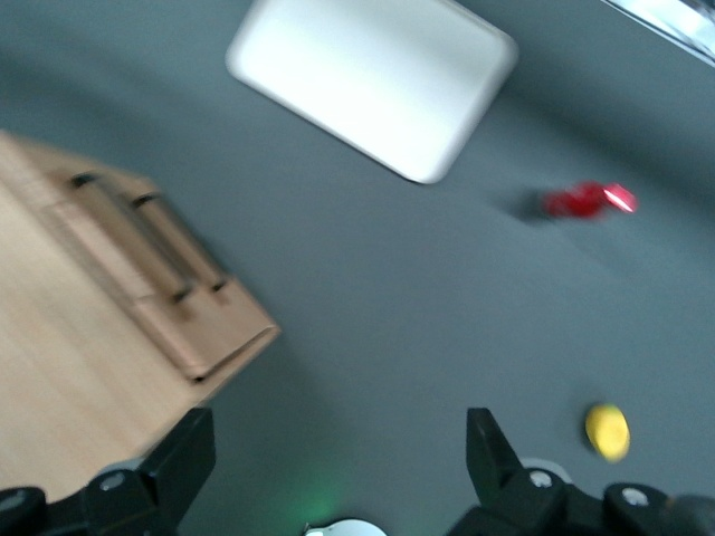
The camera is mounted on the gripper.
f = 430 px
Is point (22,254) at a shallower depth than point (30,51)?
yes
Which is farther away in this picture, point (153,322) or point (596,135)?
point (596,135)
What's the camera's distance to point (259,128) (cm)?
70.1
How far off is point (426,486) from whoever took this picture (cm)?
73.7
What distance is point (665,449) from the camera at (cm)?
72.4
